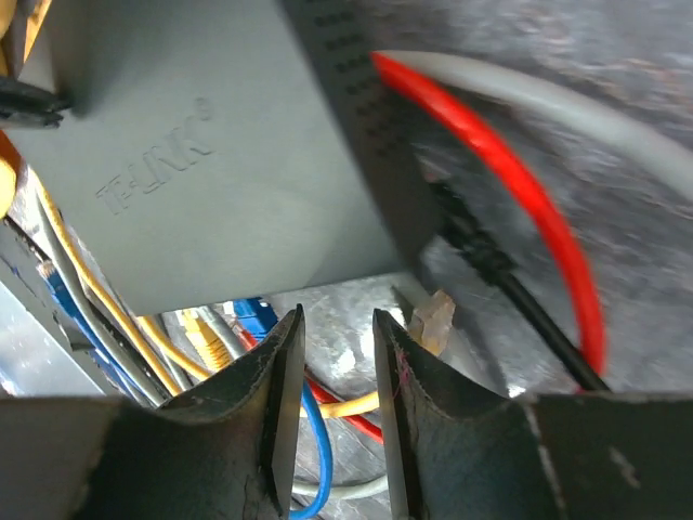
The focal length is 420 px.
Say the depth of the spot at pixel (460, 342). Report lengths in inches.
5.8 inches
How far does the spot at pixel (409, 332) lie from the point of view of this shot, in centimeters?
13.5 centimeters
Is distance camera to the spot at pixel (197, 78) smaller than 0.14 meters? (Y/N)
Y
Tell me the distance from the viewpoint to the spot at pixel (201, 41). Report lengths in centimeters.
9.4 centimeters
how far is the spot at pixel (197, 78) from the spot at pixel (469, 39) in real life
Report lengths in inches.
2.6 inches
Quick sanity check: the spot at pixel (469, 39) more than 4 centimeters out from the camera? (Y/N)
Y
